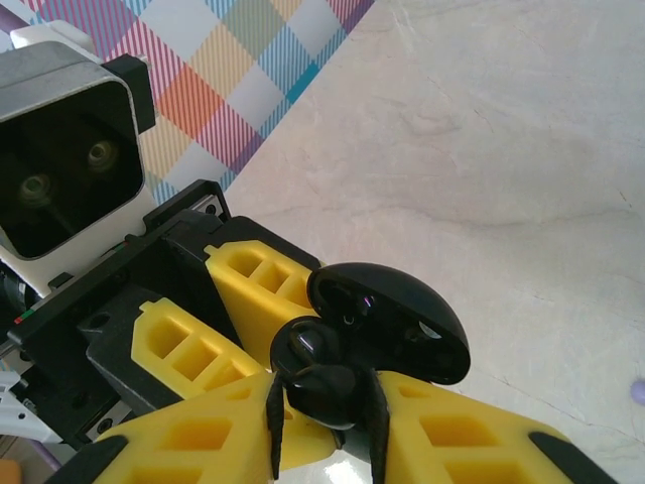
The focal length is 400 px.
> Looking through the gripper camera, what's the vertical distance between the gripper's aim line and the glossy black earbud at (326,392)?
0.2 inches up.
